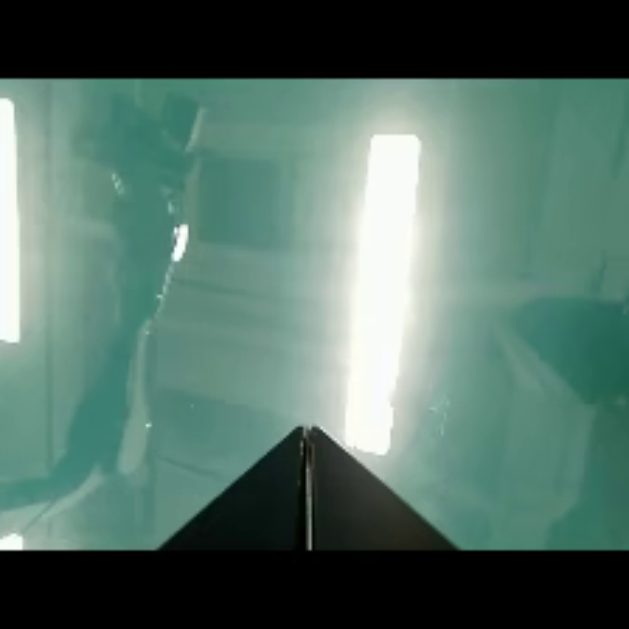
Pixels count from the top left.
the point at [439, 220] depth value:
24 cm.
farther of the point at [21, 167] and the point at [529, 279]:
The point at [21, 167].
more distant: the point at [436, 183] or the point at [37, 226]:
The point at [37, 226].
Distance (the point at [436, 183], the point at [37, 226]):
21 cm.
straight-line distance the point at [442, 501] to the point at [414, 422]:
4 cm.
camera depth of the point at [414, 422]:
26 cm.
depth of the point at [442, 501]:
27 cm.
